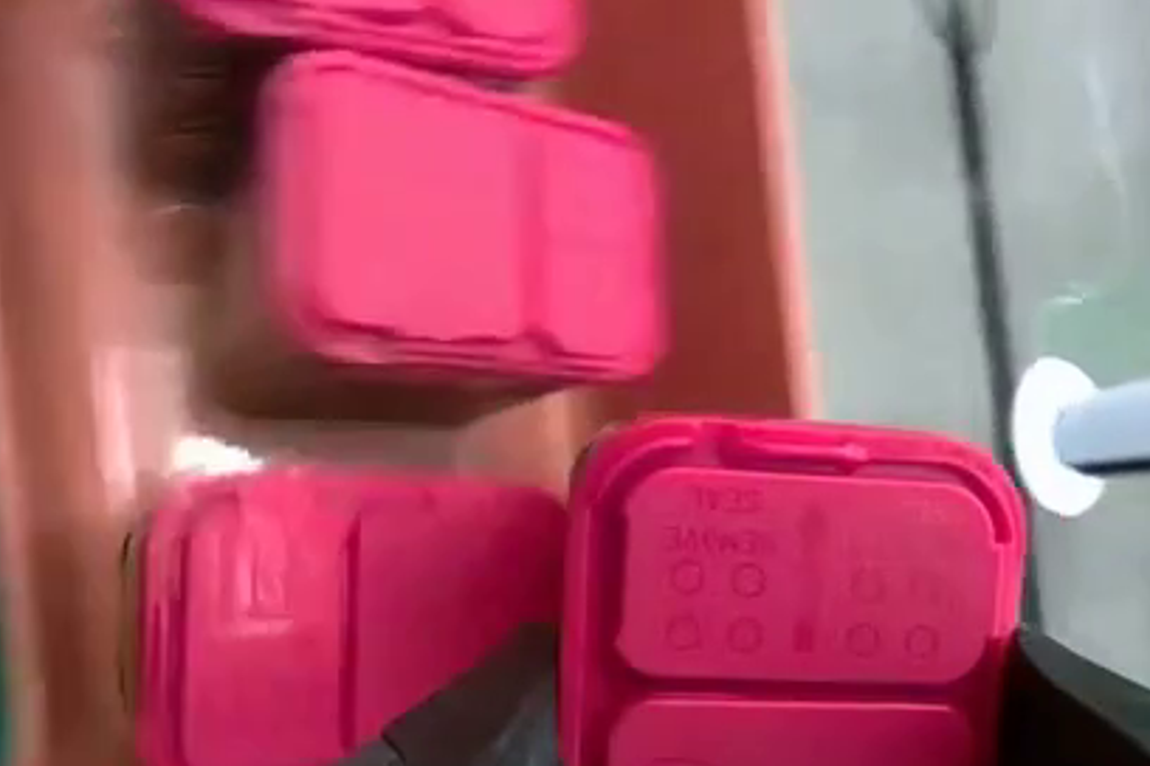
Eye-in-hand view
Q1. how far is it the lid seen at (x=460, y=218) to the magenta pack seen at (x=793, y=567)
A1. 88 millimetres.

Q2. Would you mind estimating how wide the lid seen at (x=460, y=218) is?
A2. 45 millimetres.

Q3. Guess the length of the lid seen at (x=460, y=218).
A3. 64 millimetres.

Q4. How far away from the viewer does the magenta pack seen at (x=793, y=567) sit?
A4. 87 millimetres.

